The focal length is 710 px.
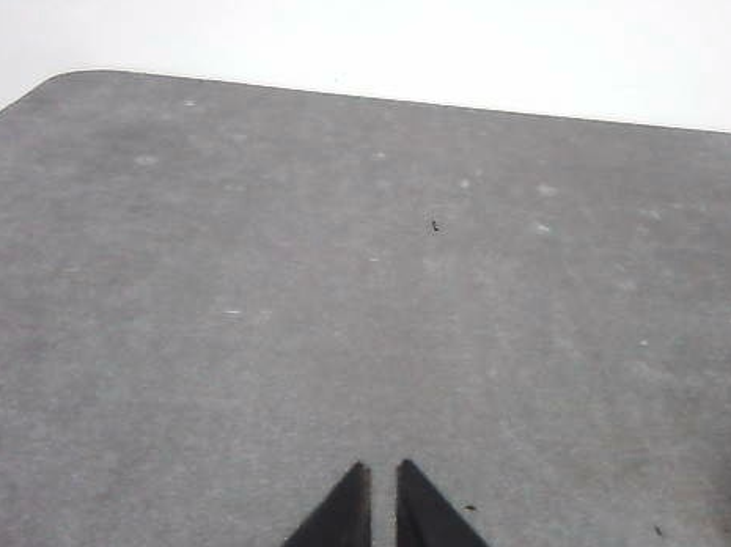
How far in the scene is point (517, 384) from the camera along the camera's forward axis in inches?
13.44

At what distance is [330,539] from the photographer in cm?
9.2

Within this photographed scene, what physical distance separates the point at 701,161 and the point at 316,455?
1.724ft

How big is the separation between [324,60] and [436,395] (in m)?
0.470

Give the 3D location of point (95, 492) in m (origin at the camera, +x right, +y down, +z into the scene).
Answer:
(-0.099, 0.081, 0.263)

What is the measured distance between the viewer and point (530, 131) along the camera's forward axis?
68.4 cm

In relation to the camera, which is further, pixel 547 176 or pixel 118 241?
pixel 547 176

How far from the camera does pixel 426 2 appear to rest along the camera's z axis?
2.238 ft

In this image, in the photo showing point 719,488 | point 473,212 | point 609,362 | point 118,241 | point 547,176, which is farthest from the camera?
point 547,176

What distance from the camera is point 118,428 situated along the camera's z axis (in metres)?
0.293

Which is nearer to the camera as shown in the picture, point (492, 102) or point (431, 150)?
point (431, 150)

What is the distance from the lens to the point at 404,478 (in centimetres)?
11.1

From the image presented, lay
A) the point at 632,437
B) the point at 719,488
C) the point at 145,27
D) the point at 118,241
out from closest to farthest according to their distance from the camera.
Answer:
the point at 719,488, the point at 632,437, the point at 118,241, the point at 145,27

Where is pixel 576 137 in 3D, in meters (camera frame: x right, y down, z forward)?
(0.200, -0.129, 0.683)

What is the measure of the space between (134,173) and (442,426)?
31.6 cm

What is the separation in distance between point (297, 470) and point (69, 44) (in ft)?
1.889

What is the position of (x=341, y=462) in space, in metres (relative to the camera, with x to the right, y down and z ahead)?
(-0.010, 0.077, 0.286)

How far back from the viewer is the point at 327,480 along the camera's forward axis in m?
0.277

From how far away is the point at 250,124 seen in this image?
62.8cm

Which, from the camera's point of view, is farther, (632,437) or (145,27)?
(145,27)

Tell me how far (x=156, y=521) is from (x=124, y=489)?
0.81 inches

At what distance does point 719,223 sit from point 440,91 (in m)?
0.306

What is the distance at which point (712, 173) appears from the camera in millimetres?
631
